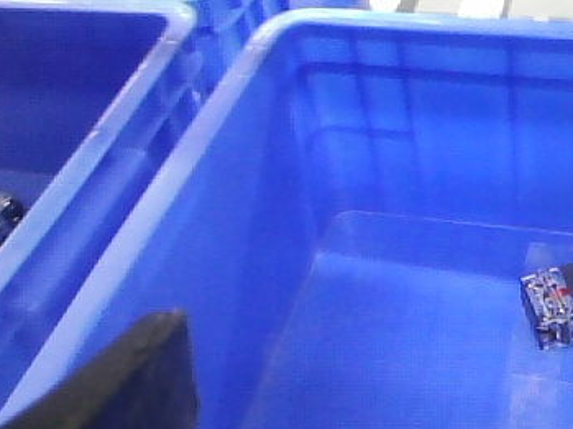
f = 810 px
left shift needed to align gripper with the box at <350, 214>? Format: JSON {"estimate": true}
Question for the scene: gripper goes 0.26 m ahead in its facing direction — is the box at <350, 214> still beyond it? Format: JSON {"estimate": true}
